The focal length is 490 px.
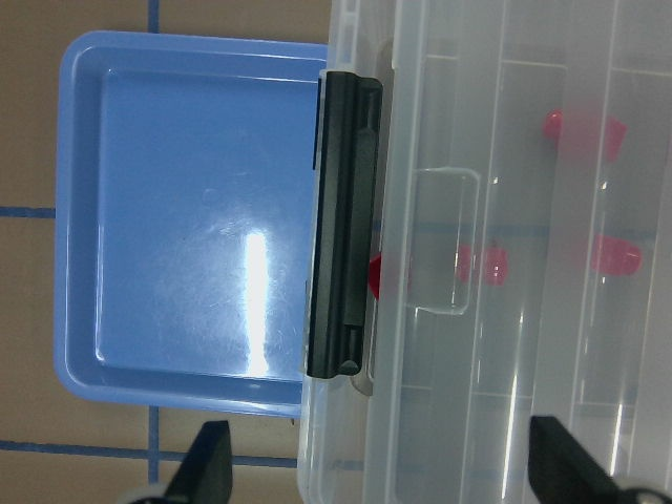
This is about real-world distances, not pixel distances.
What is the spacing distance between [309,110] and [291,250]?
0.129m

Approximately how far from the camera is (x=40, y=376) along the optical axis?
48.0 centimetres

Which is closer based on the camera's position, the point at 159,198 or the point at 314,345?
the point at 314,345

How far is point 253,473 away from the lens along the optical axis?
18.88 inches

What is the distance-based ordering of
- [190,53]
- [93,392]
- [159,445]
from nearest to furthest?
[190,53]
[93,392]
[159,445]

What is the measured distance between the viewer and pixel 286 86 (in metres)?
0.440

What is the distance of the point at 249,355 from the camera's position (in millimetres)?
467

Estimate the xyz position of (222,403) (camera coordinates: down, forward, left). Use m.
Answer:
(0.138, 0.449, 0.108)

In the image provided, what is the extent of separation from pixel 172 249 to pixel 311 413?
0.239 m

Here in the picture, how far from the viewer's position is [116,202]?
0.457 m

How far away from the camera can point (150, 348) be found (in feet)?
1.544

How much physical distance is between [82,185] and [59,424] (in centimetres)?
24.1

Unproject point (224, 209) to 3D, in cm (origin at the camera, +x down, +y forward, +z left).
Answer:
(-4.2, 45.4, 10.7)

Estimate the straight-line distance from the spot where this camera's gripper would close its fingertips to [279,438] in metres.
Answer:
0.345

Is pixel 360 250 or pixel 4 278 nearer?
pixel 360 250

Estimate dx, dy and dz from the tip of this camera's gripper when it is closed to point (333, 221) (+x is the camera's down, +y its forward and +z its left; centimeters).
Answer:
(-7.6, 11.9, 1.6)

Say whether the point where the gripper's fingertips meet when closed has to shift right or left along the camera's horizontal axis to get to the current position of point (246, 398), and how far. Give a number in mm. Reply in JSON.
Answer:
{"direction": "left", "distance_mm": 98}

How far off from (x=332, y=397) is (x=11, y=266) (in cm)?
36.5

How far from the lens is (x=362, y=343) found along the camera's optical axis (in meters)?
0.293

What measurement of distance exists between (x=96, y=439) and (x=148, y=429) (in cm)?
5.5

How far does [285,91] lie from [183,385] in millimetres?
289

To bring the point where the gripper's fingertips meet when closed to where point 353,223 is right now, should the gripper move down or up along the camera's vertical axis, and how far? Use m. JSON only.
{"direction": "up", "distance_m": 0.075}

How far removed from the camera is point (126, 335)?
470mm

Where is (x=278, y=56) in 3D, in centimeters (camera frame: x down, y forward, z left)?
(-16.8, 41.4, 5.1)

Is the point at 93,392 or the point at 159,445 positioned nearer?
the point at 93,392

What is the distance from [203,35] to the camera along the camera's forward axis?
441 mm

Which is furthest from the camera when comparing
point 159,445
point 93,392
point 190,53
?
point 159,445
